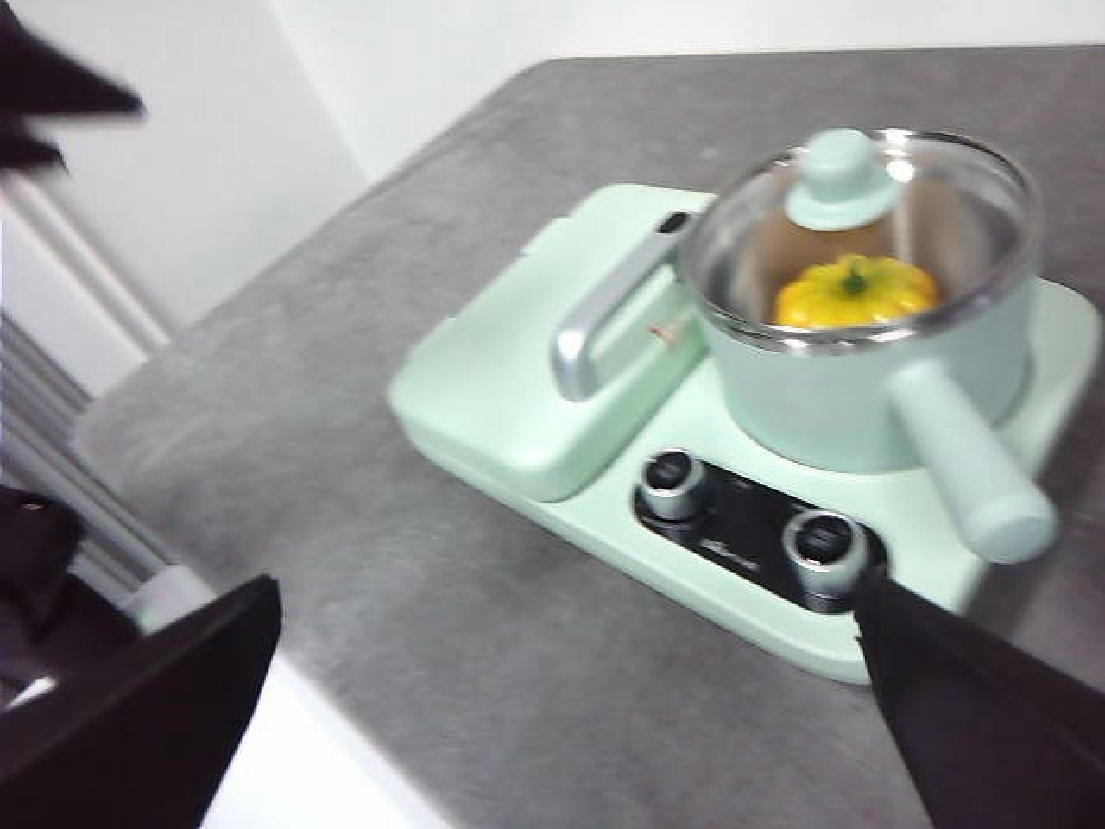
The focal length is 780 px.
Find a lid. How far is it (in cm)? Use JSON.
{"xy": [938, 202], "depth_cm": 39.1}
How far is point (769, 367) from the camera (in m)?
0.357
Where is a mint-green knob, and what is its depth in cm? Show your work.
Location: (841, 190)
Opposite edges: (799, 167), (893, 202)
Apparent size = sqrt((893 - 799)^2 + (202 - 167)^2) = 100 px
True size: about 4.4 cm
Distance from the camera = focal length * true size / apparent size = 780 * 4.4 / 100 = 34.3 cm
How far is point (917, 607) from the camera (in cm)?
10.6
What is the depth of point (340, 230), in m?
0.933
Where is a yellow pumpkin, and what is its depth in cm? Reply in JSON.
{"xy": [857, 289], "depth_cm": 39.6}
